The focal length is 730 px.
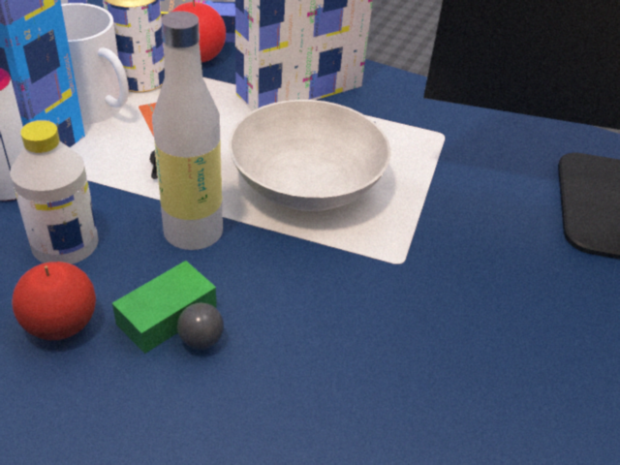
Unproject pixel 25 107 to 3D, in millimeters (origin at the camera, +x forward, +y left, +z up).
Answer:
(744, 290, 128)

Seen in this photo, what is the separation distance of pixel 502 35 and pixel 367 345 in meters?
0.323

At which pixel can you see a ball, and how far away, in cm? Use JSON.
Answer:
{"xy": [201, 325], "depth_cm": 60.9}

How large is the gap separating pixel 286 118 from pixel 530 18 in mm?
287

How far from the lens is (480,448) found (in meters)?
0.582

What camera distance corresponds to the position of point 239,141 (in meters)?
0.791

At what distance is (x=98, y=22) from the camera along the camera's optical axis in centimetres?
86.3

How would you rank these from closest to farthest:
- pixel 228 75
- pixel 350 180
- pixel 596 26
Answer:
pixel 596 26
pixel 350 180
pixel 228 75

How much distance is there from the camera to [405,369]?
0.634m

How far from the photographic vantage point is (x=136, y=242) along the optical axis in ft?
2.382

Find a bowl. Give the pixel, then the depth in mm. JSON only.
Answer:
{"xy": [309, 153], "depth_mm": 839}

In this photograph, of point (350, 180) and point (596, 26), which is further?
point (350, 180)

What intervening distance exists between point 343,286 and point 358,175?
156 mm

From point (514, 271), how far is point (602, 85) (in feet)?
0.659

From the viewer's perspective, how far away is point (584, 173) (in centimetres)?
83.9

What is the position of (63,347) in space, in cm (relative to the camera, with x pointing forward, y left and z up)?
(62.8, 21.3, -9.9)

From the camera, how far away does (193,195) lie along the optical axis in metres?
0.675

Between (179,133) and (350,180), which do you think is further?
(350,180)

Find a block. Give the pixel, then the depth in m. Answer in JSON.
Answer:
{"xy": [162, 305], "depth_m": 0.632}

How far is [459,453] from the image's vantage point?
0.577 metres

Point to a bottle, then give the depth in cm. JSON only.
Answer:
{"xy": [187, 140], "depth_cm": 63.3}
